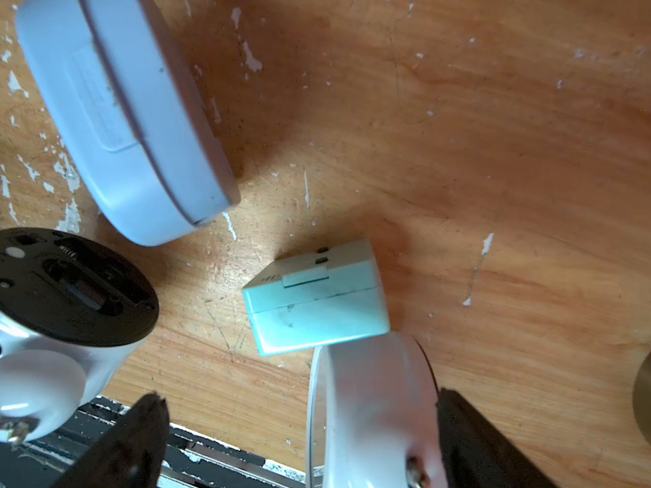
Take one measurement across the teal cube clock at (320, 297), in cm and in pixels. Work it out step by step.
True span ≈ 5.9 cm
Endpoints: (247, 312), (381, 285)
Span in the image = √((381 - 247)² + (312 - 285)²) = 137 px
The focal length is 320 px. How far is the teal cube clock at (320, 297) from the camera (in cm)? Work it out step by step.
Distance = focal length × true span / span in the image = 320 × 5.9 / 137 = 13.8 cm
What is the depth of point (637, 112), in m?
0.164
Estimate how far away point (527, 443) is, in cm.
20.6
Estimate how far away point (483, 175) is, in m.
0.178
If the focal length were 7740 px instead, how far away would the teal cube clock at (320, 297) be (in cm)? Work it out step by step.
Distance = focal length × true span / span in the image = 7740 × 5.9 / 137 = 333.3 cm
